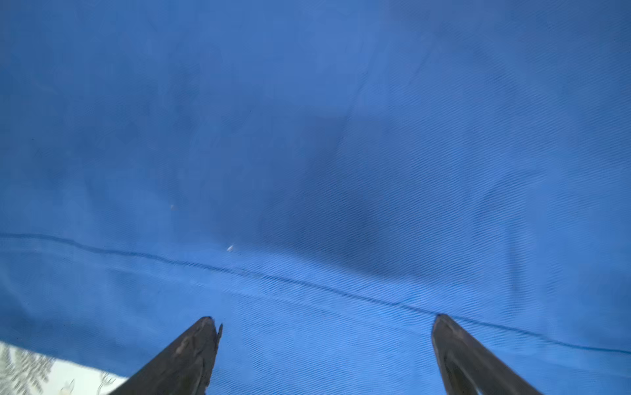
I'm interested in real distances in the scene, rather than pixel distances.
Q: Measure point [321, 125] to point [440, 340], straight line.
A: Close to 0.12 m.
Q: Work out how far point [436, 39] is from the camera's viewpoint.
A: I'd say 0.13 m.
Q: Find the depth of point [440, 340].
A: Its depth is about 0.09 m.
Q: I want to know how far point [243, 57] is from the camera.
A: I'd say 0.15 m.
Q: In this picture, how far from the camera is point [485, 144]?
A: Around 0.13 m.
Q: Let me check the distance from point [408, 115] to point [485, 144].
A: Straight line: 0.05 m.
